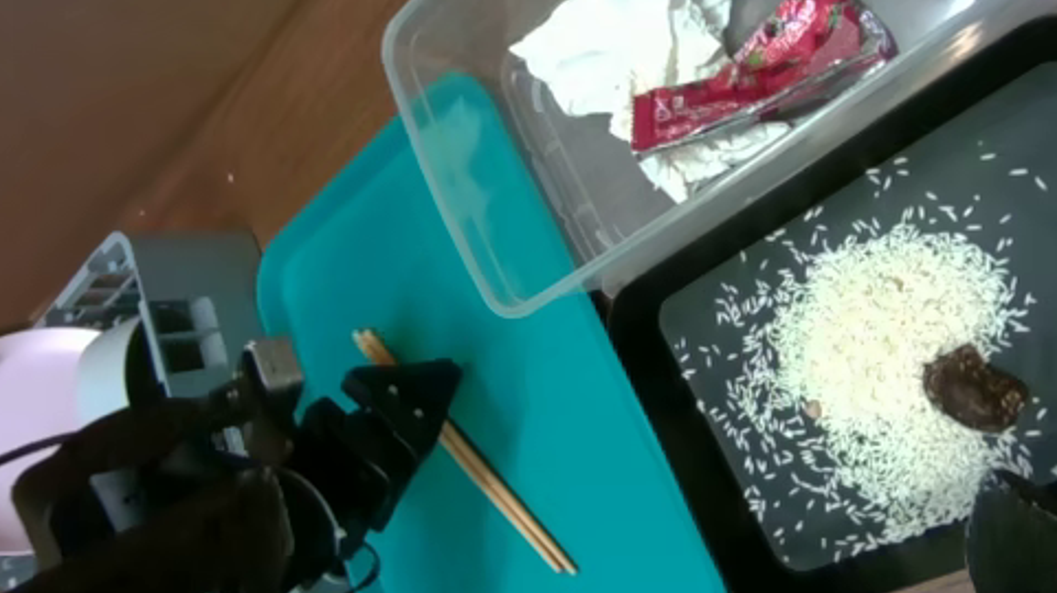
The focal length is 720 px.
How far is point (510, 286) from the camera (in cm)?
36.4
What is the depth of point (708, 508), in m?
0.391
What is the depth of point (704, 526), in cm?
38.8
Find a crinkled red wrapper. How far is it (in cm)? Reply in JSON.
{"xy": [822, 36], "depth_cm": 35.1}
